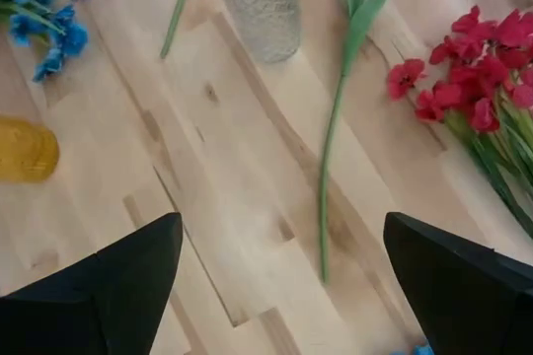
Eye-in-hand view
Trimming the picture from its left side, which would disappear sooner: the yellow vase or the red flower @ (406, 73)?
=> The yellow vase
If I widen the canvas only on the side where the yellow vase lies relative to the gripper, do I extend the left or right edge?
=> Left
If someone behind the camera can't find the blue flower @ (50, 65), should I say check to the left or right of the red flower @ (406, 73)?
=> Left
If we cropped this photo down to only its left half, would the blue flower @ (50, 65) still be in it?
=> Yes
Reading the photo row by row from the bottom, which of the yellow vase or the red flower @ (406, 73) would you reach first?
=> The yellow vase
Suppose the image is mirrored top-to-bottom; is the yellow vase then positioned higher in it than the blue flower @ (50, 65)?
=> Yes
